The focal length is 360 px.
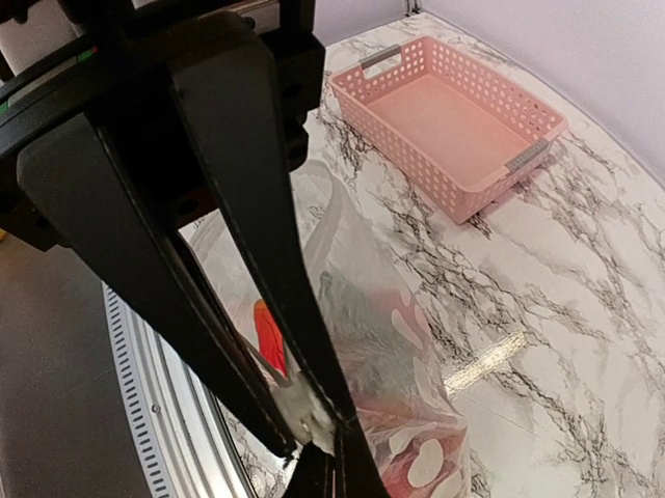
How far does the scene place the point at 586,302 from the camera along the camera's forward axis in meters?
0.342

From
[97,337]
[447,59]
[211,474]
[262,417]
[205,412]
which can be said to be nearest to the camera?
[262,417]

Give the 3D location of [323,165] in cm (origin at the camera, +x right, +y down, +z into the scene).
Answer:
(0.0, -11.9, 51.8)

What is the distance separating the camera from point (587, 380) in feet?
0.991

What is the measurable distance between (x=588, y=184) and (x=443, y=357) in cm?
33.2

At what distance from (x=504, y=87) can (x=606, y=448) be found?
49.0 centimetres

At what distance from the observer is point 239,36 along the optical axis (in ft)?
0.200

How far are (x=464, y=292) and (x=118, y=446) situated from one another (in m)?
0.481

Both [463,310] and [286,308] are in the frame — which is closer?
[286,308]

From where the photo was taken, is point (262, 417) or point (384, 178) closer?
point (262, 417)

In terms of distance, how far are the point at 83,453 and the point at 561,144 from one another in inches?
33.11

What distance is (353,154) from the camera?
51.9 centimetres

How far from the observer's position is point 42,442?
0.384m

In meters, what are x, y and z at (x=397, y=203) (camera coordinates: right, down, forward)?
(0.096, -0.056, 0.462)

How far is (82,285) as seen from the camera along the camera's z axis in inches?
20.19

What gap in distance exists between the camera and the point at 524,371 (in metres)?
0.327

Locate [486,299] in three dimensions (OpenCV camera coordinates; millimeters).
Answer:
(185, 60, 376)

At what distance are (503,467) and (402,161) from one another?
38.6 centimetres

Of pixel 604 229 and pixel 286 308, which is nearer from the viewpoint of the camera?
pixel 286 308

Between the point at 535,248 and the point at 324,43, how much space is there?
634mm

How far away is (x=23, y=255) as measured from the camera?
0.598m

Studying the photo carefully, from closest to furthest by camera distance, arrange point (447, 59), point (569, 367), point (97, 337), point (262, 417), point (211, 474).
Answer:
point (262, 417) < point (569, 367) < point (211, 474) < point (97, 337) < point (447, 59)

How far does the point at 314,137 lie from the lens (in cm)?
55.5
